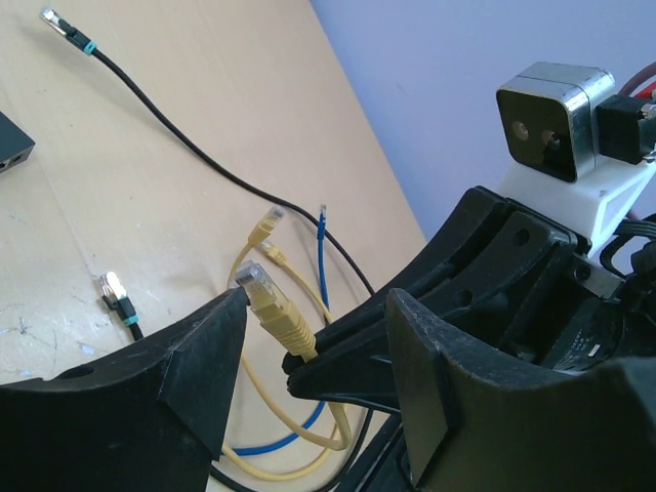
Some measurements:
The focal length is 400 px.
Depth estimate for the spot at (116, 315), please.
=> 12.1 inches
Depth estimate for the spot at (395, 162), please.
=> 32.2 inches
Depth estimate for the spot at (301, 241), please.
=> 19.9 inches
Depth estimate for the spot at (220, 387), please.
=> 4.6 inches
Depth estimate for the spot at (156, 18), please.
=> 18.0 inches
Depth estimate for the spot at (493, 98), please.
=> 27.2 inches
